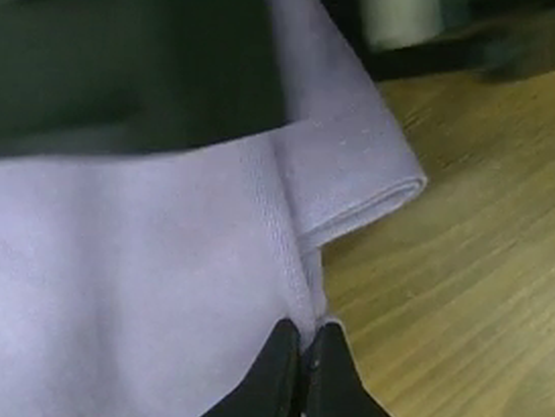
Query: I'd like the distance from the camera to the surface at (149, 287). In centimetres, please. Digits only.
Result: 18.6
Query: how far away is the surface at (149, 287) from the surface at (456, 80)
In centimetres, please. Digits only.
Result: 9.3
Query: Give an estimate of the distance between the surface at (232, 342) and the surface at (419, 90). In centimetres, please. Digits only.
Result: 8.0
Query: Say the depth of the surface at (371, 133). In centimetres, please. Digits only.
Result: 17.9
